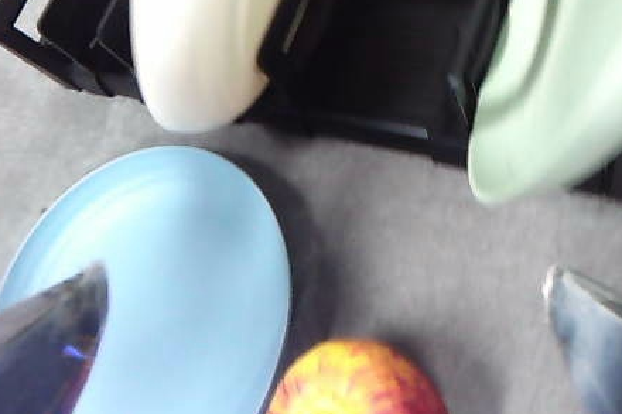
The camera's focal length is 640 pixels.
Question: how far forward along the gripper's axis is the rack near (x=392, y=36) relative to the finger tips
Roughly is fine. Reply in plain English.
Answer: Measured along the approach axis, the fingertips are short of the rack by 10 in.

Question: Give the two-axis move, ignoring depth, that centers the gripper on the apple. Roughly is fine. Reply in plain English.
Answer: In its own frame, the gripper should go toward the apple by 0 in to the right and 4 in down.

Question: What's the approach distance from the fingertips to the apple? Roughly is fine. Reply in plain English.
Answer: The axial distance from the jaws to the apple is 3 in.

Question: Across and up/down, how far is the plate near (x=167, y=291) from where the TCP is pointing? Roughly is fine. Reply in plain English.
Answer: To line the gripper up with the plate, it should move 4 in to the left and 5 in down.

Question: Looking down the gripper's axis, how far ahead of the tips is the plate? Roughly is fine. Reply in plain English.
Answer: Ignoring sideways offset, the plate is ahead of the fingertips along the tool axis by 8 in.

